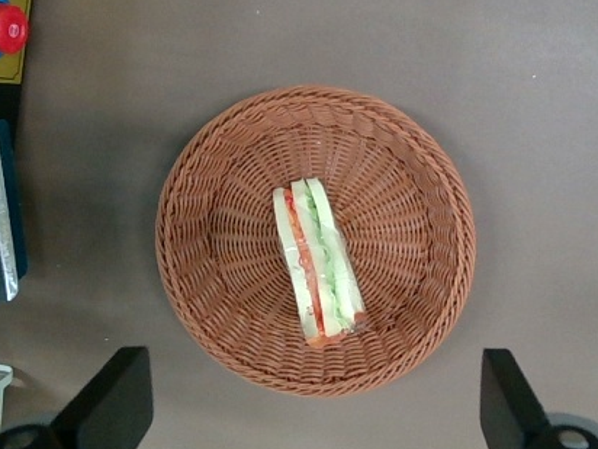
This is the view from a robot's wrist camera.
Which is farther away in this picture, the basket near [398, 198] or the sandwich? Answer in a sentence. Measured from the camera, the farther of the basket near [398, 198] and the sandwich is the basket.
